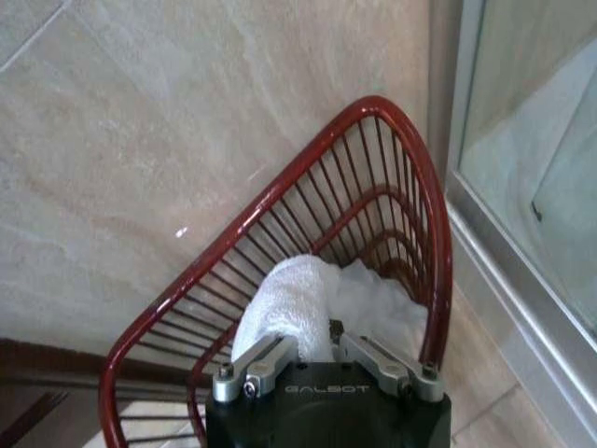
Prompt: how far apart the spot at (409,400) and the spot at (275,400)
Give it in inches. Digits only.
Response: 2.2

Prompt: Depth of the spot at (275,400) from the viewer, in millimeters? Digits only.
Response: 122

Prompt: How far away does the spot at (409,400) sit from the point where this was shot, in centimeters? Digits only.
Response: 12.6

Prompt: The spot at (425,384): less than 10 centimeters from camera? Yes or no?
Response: No.

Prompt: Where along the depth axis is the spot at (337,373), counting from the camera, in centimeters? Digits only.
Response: 14.1

